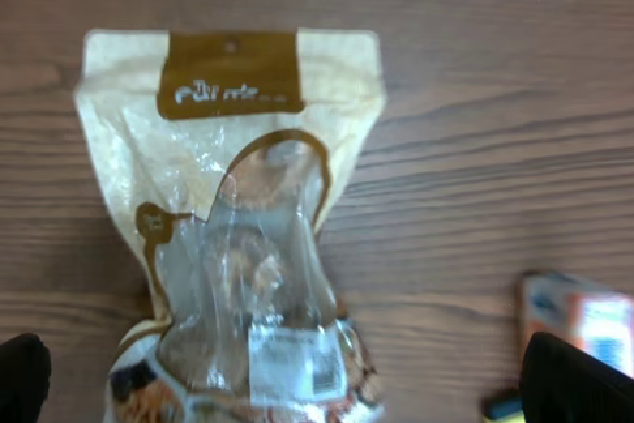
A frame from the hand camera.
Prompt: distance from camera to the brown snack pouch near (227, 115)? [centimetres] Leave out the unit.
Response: 22.1

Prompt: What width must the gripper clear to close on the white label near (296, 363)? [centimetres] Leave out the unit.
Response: 4.7

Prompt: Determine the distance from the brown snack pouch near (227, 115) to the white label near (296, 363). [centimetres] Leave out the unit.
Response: 13.0

